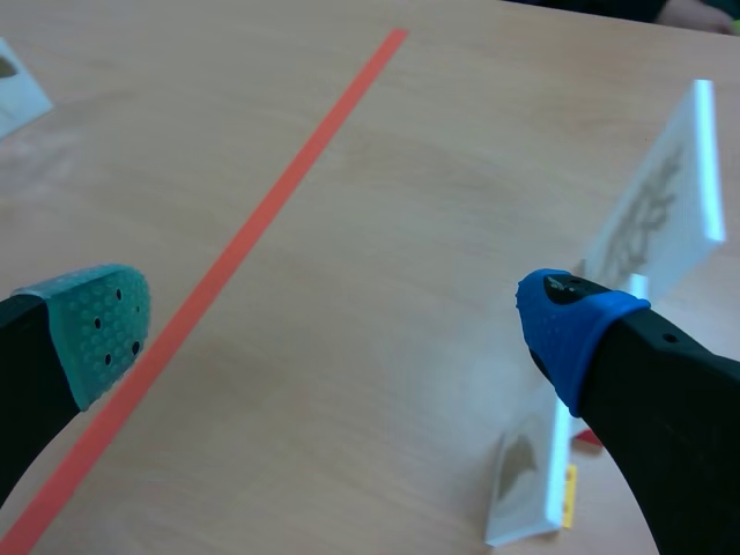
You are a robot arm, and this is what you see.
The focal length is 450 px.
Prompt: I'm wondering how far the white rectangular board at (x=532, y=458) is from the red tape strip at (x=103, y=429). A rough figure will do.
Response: 11 inches

